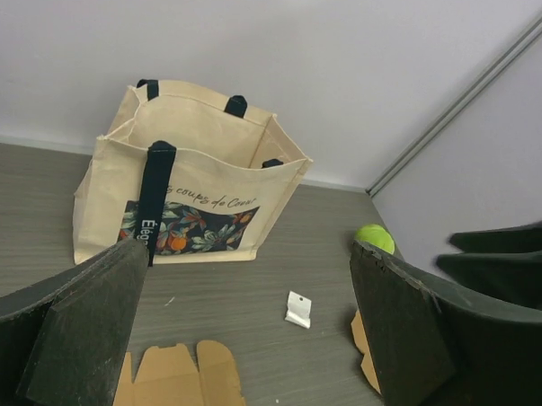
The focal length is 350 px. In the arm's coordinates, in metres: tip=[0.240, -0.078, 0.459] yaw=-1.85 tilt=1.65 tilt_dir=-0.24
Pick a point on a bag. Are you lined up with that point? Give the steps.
Bag: at (195, 171)
Where the gripper would land if it went straight down: below the picture
Error right in the picture ≈ 0.014 m
Error up in the picture ≈ 0.285 m
Picture right, in the arm's axes = (cos(yaw), sin(yaw)) = (cos(-1.85), sin(-1.85)) = (-0.276, -0.961)
Picture up, in the arm's axes = (-sin(yaw), cos(yaw)) = (0.961, -0.276)
Move = error right × picture right + error up × picture up = 0.014 × (-0.276, -0.961) + 0.285 × (0.961, -0.276) = (0.270, -0.092) m
New position = tip + move = (0.240, -0.078) + (0.270, -0.092) = (0.510, -0.170) m
Distance to move = √(0.270² + (-0.092)²) = 0.285 m
Lined up (within 0.02 m)? 0.285 ≥ 0.02, so no
